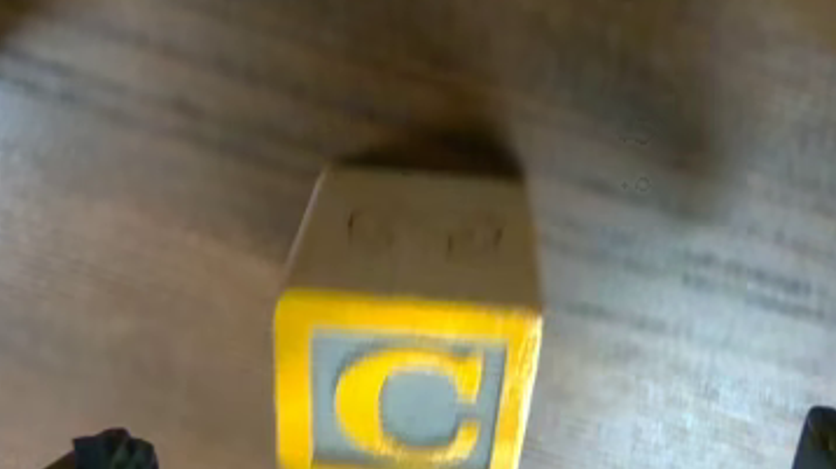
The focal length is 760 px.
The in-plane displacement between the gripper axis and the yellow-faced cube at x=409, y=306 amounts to 0.3 centimeters left and 2.7 centimeters up.
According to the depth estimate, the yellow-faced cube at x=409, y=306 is 8.0 centimeters from the camera.
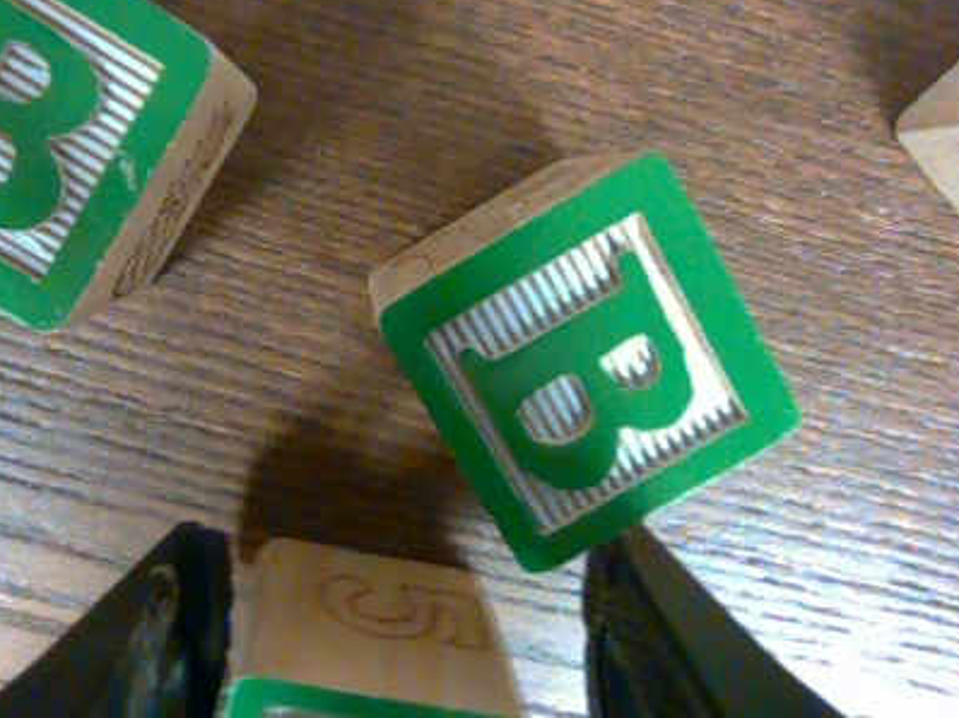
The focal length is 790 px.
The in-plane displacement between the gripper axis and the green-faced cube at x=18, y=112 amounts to 3.0 centimeters left and 5.6 centimeters up.
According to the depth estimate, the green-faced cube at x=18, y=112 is 6.7 centimeters from the camera.
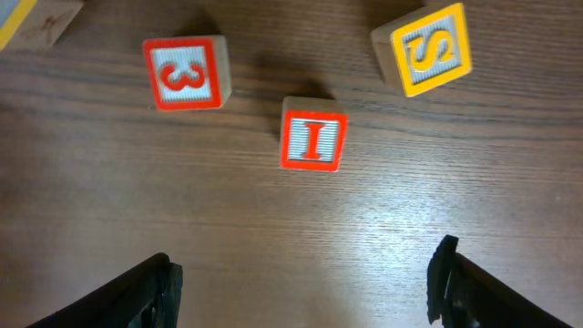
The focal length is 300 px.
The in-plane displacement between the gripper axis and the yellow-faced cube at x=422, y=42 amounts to 5.7 centimeters right and 6.6 centimeters up.
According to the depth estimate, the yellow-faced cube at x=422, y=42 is 12.5 centimeters from the camera.
